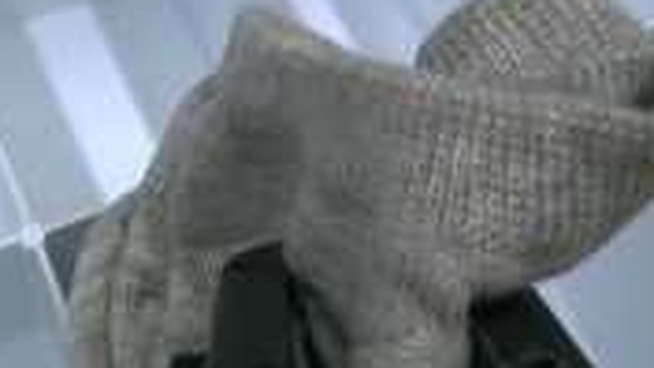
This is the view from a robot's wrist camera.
The difference in camera distance, the spot at 31,72 minus the spot at 61,228, is three inches.
The distance from the camera to the spot at 128,61 is eight inches.
The picture puts the spot at 27,306 at a depth of six inches.
The picture puts the spot at 600,336 at a depth of eight inches.
The z-distance from the camera to the spot at 221,13 is seven inches.
The camera's distance to the spot at 24,213 comes out to five inches.
Measured in 3D, the distance from the spot at 600,336 to the spot at 27,306 is five inches.
